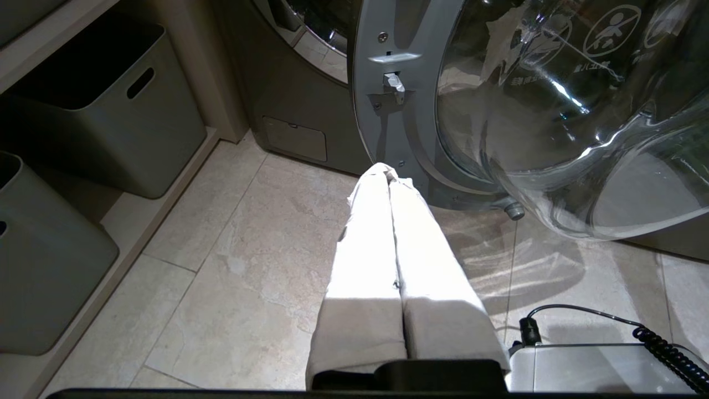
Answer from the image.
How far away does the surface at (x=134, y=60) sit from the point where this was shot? 83.8cm
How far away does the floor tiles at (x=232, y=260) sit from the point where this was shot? 86.5cm
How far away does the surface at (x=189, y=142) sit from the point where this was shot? 92.6cm
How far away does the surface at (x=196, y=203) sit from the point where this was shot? 94.9cm
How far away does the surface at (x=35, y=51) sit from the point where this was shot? 55.4cm
